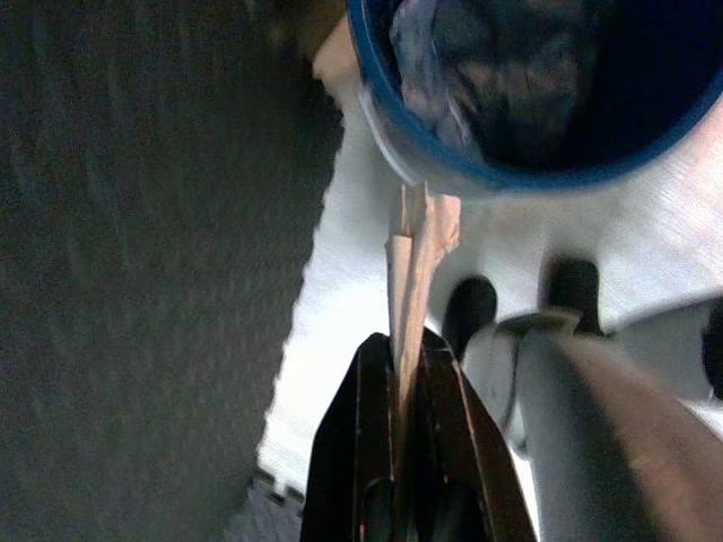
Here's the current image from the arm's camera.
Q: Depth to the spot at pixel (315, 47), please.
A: About 43.4 cm.
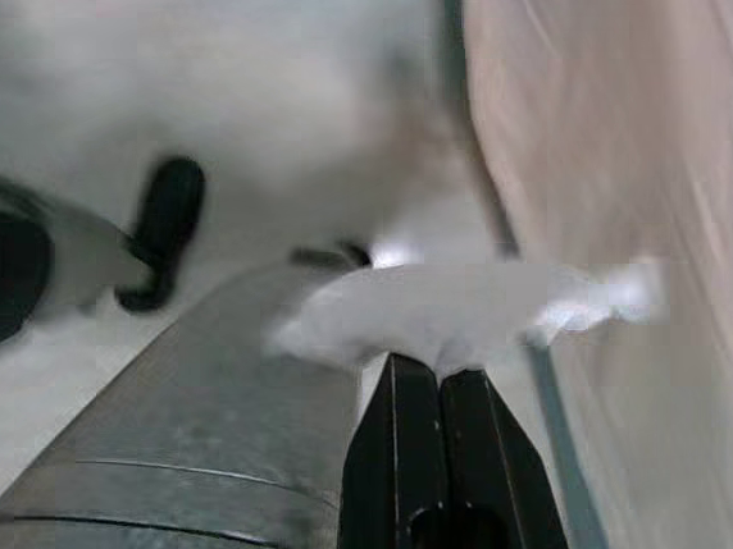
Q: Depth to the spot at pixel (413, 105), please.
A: About 60.9 cm.
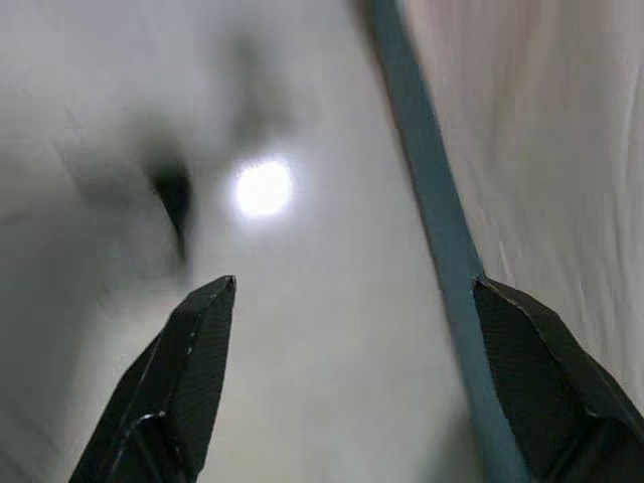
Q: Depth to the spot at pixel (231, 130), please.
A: About 62.5 cm.
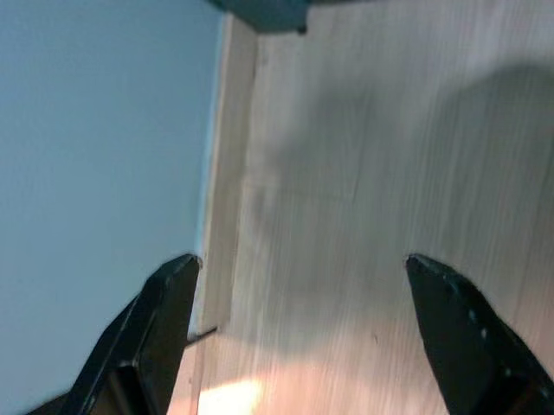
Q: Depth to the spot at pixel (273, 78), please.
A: About 45.7 cm.
